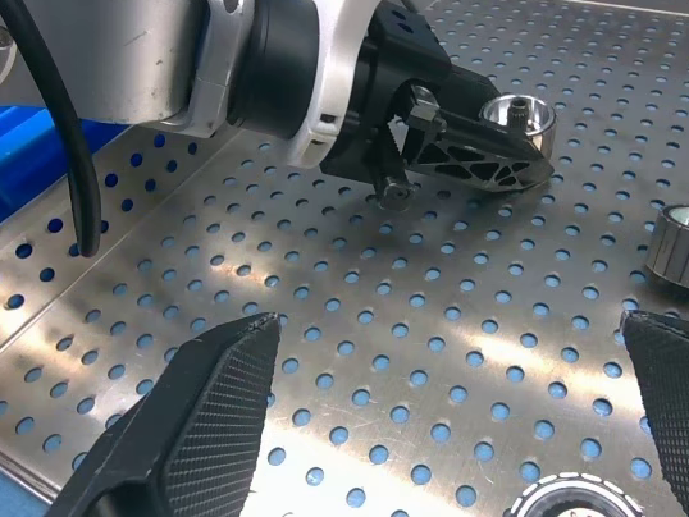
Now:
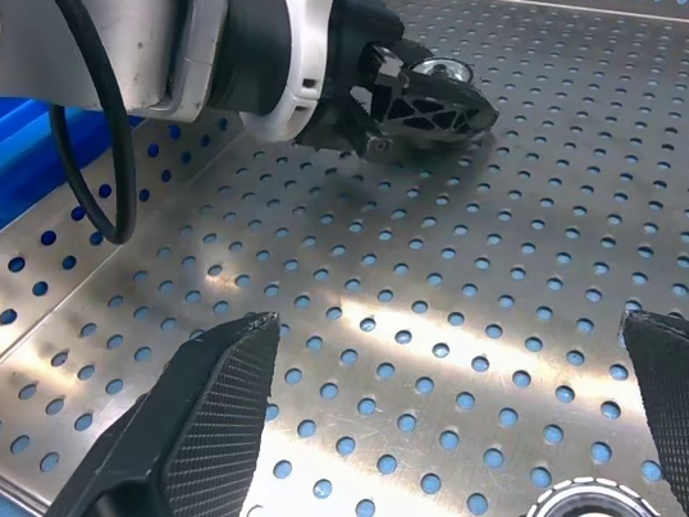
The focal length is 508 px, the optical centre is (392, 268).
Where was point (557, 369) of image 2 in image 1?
[551, 365]
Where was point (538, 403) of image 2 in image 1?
[530, 399]
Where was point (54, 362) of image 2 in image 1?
[59, 347]
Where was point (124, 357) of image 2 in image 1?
[127, 344]
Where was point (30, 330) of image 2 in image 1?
[36, 315]
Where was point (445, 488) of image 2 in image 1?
[434, 479]
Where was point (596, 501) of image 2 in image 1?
[581, 495]
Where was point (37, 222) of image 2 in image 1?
[45, 209]
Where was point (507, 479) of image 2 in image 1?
[497, 472]
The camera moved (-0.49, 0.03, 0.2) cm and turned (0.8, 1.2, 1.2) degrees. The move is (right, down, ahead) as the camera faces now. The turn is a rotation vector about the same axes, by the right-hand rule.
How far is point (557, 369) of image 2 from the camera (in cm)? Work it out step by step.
Match in image 1: (551, 365)
Lens distortion: small
Corrected for the turn = (551, 365) rotated by (-0.8, -1.2, -1.2) degrees = (542, 368)
Parallax in x = 542 - 557 = -15 px
Pixels from centre = 542 - 392 = 150 px
Depth = (focal length * move right - pixels from centre * move ahead) / parallax = (508 * (-0.49) - 150 * 0.2) / (-15) = (-248.92 - 30) / (-15) = -278.92 / (-15) = 18.6 cm
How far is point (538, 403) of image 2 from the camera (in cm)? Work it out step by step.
Match in image 1: (530, 399)
Lens distortion: small
Corrected for the turn = (530, 399) rotated by (-0.8, -1.2, -1.2) degrees = (522, 403)
Parallax in x = 522 - 538 = -16 px
Pixels from centre = 522 - 392 = 130 px
Depth = (focal length * move right - pixels from centre * move ahead) / parallax = (508 * (-0.49) - 130 * 0.2) / (-16) = (-248.92 - 26) / (-16) = -274.92 / (-16) = 17.2 cm
